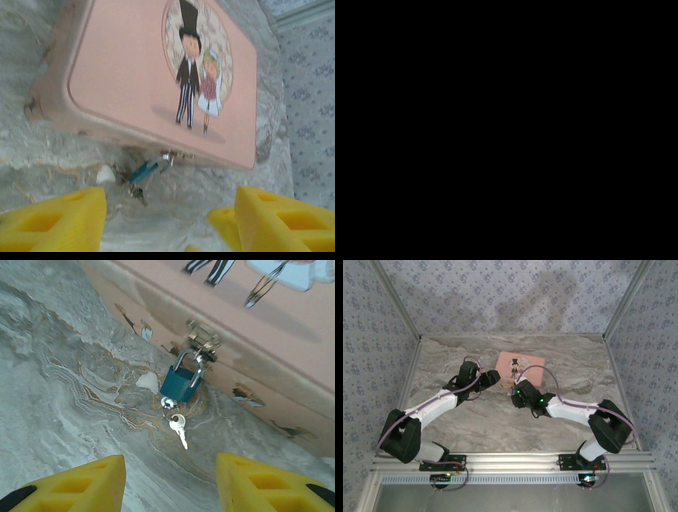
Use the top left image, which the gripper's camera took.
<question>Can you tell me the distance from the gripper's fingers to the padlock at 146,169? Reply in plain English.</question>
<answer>Around 0.135 meters to the padlock at 146,169.</answer>
